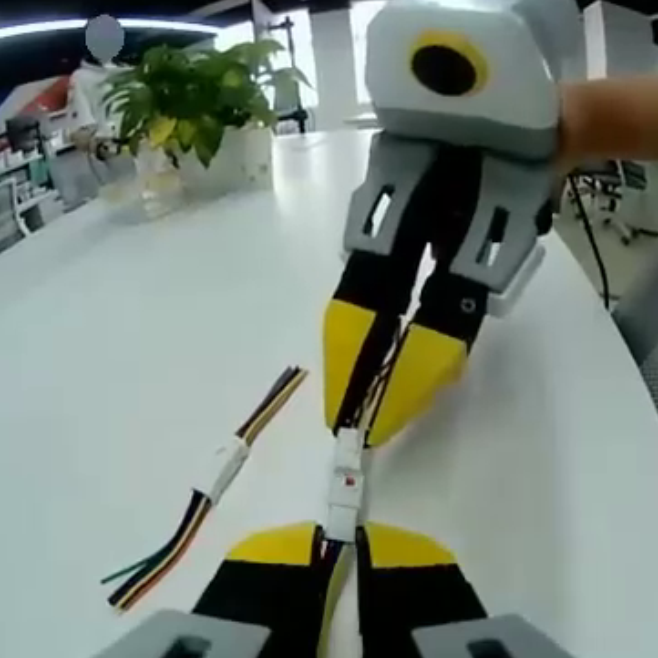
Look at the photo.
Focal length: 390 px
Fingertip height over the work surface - 1.2 inches
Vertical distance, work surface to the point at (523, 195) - 4.2 inches
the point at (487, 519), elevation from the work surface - 0.0 inches
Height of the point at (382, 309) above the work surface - 2.7 inches
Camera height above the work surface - 5.7 inches
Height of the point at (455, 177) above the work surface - 4.3 inches
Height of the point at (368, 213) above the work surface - 3.8 inches
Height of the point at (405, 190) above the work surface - 4.1 inches
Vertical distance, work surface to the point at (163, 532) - 0.0 inches
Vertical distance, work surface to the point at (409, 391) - 2.0 inches
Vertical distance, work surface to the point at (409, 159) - 4.6 inches
